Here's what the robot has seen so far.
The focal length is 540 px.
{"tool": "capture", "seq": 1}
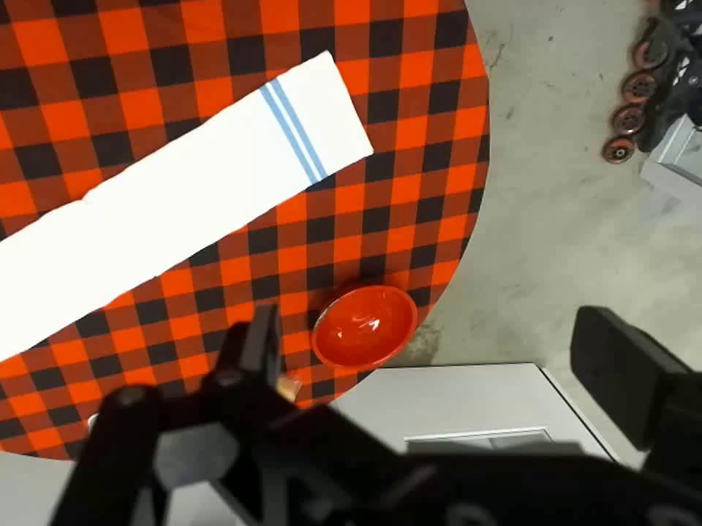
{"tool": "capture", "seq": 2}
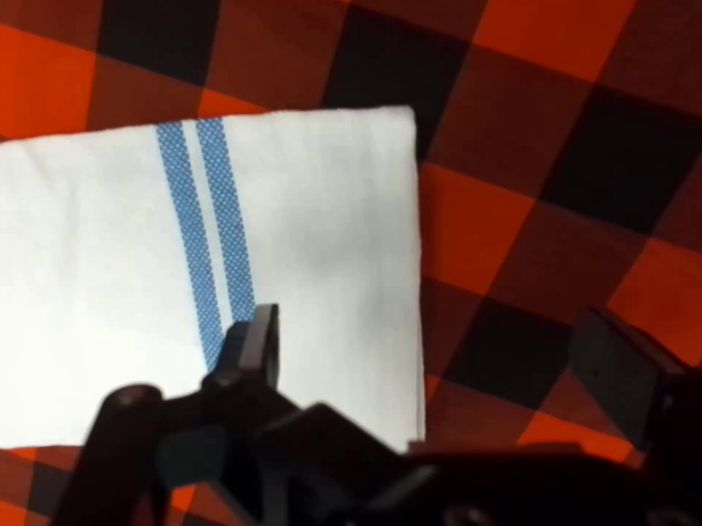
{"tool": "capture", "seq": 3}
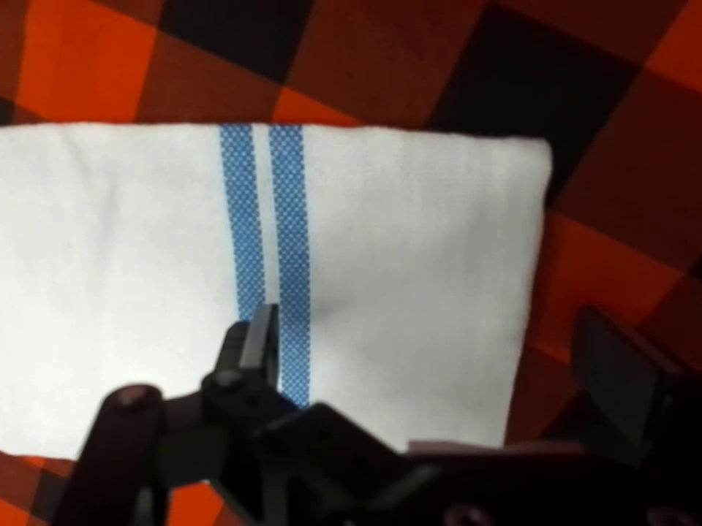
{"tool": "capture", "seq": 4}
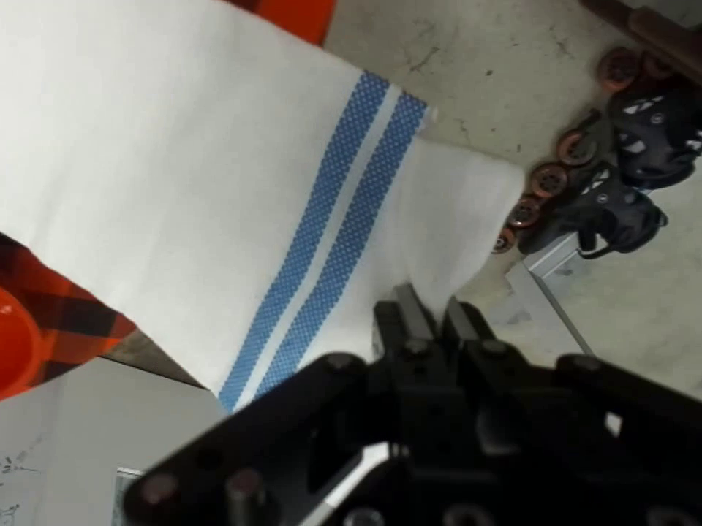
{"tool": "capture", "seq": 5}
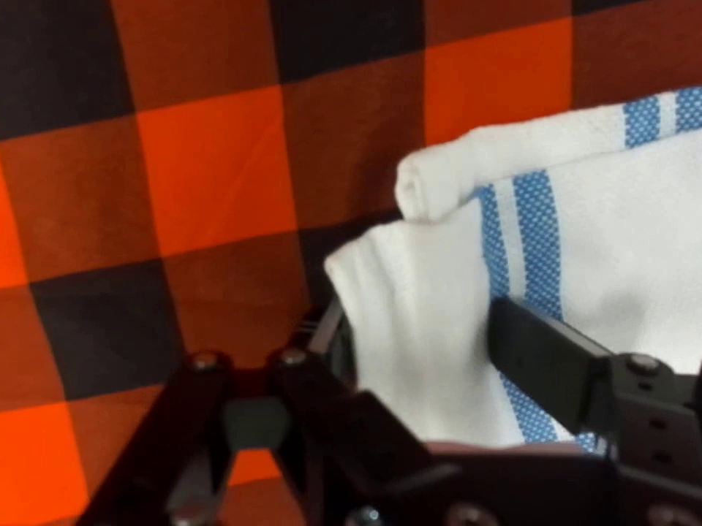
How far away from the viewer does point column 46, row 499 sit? 6.8 inches.
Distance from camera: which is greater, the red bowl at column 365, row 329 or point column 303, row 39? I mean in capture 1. The red bowl at column 365, row 329.
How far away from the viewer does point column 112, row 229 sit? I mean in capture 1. 25.2 inches.
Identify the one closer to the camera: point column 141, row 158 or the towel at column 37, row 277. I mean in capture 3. Point column 141, row 158.
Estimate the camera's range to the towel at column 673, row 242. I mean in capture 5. 6.0 inches.
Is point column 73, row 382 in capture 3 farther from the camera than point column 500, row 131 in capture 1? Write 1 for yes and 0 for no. 0
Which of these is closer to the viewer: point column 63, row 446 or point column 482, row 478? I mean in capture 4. Point column 482, row 478.
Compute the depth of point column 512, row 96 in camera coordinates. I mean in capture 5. 5.9 inches.
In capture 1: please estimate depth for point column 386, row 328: 34.1 inches.
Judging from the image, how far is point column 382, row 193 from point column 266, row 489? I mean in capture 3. 3.5 inches.
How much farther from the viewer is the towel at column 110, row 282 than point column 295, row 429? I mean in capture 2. 4.8 inches.
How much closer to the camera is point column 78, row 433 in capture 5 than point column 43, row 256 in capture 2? 1.8 inches.
